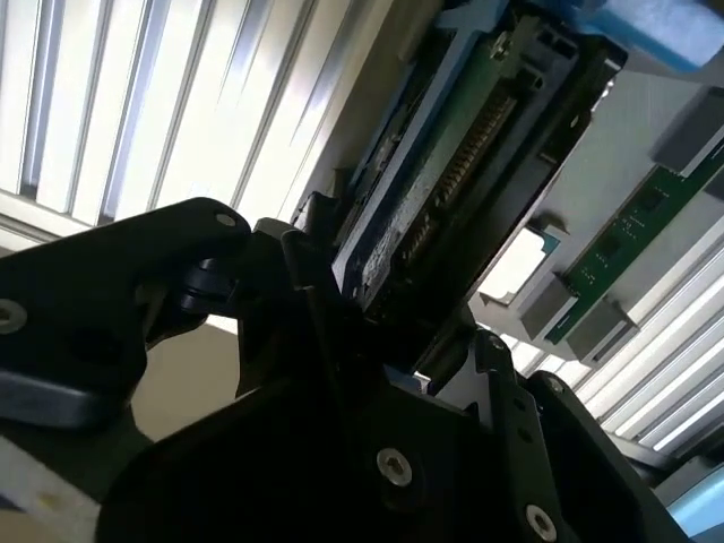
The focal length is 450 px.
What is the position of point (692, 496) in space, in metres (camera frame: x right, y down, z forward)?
(0.236, 0.158, 0.317)

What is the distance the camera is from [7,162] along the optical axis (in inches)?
8.95

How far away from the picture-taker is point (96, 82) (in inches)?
8.20

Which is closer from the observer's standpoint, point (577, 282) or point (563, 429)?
point (563, 429)

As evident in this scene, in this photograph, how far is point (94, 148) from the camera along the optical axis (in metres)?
0.225

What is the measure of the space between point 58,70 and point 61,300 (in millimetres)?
197

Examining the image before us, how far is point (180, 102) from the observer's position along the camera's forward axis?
0.700 ft

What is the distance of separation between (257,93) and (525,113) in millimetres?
171

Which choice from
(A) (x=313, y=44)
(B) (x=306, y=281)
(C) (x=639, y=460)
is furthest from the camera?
(C) (x=639, y=460)

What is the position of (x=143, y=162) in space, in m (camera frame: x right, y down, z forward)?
(-0.113, -0.058, 0.228)

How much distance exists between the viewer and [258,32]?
0.651ft

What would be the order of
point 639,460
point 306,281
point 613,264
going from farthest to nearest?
point 639,460 > point 613,264 > point 306,281

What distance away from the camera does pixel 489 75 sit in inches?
3.00

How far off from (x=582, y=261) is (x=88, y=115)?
0.267m

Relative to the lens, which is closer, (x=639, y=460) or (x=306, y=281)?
(x=306, y=281)

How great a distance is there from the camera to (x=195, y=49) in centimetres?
20.2

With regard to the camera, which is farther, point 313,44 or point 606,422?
point 606,422

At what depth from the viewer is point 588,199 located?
233mm

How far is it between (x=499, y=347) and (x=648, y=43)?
0.247 feet

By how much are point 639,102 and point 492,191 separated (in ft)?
0.615

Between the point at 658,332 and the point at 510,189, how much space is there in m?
0.278

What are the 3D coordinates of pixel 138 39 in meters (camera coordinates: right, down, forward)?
(-0.101, -0.106, 0.199)

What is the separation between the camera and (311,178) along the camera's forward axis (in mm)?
229
